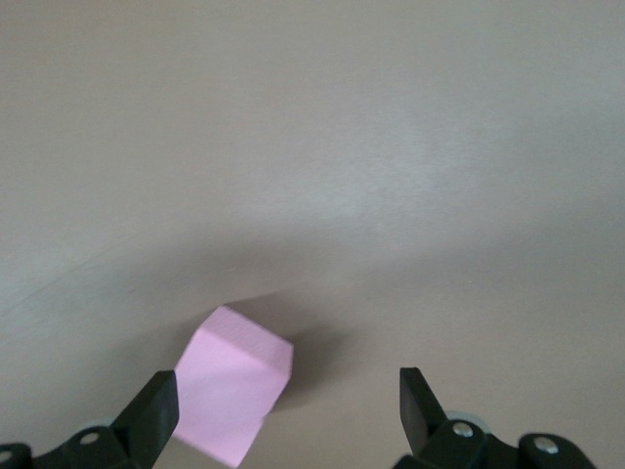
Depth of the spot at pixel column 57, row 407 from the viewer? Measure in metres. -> 0.271 metres
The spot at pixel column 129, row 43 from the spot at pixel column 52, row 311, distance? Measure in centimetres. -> 19.8 centimetres
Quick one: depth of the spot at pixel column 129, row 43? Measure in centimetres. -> 26.3 centimetres
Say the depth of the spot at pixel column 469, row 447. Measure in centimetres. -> 9.7 centimetres
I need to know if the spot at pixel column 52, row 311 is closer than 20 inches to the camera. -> yes
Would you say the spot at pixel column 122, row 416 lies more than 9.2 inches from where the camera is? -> no
